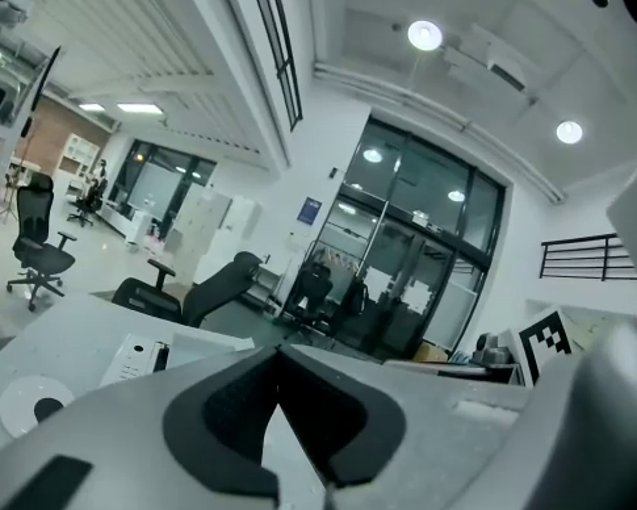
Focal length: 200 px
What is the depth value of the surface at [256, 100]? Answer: 174 cm.
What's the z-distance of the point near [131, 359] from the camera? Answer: 28 cm.
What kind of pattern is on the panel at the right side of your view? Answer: It has a blocky black and white pattern, like a square printed marker.
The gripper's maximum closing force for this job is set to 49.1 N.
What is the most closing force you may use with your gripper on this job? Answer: 49.1 N
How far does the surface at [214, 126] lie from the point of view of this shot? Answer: 284 cm.
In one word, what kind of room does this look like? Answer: Office
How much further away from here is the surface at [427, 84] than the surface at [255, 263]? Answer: 167 cm.
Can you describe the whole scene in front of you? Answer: I see a bright indoor room with white walls, several black chairs and a large dark-framed glass door. Round and rectangular lights are on the ceiling, and my dark gripper jaws are at the bottom of the view over a pale work surface. The view is tilted and curved, as if through a wide-angle lens.
